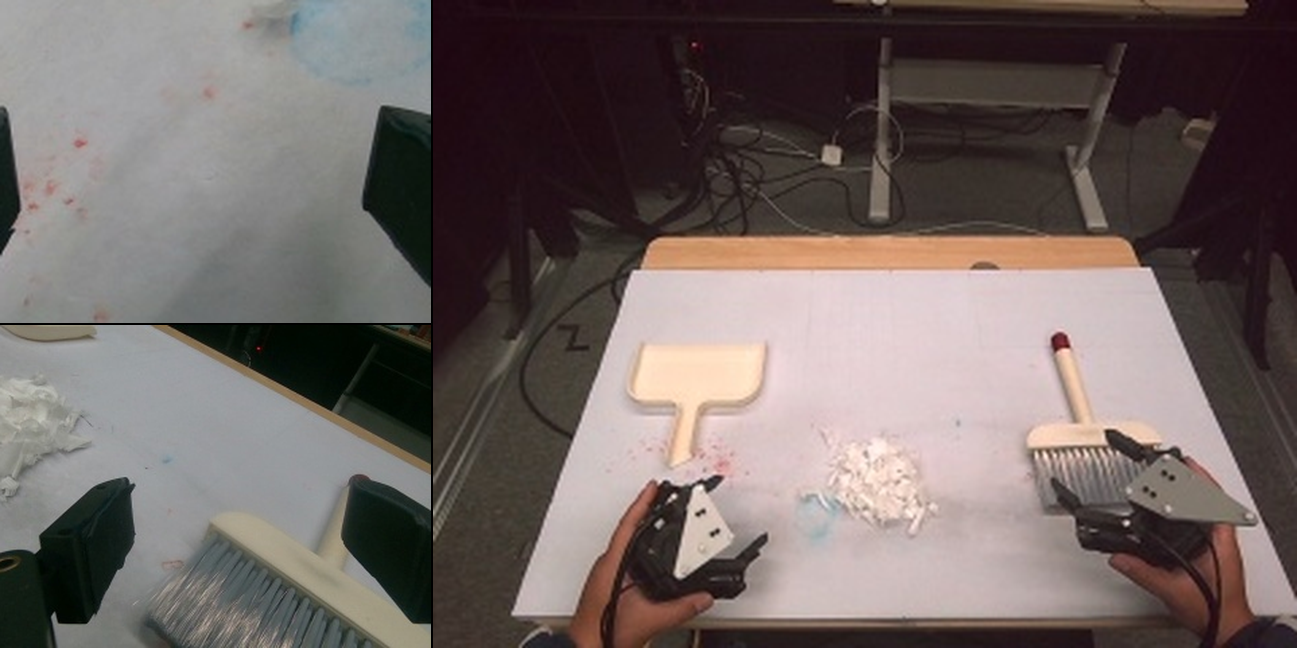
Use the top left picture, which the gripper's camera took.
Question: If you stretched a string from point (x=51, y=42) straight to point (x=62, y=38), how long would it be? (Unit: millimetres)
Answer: 5 mm

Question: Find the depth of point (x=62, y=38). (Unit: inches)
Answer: 7.2 in

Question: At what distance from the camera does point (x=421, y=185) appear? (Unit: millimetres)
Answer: 88 mm

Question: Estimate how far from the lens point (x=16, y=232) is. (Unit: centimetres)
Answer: 14.6 cm

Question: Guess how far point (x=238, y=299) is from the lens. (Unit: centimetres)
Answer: 12.2 cm

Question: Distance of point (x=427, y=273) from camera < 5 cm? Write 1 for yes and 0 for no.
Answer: 0

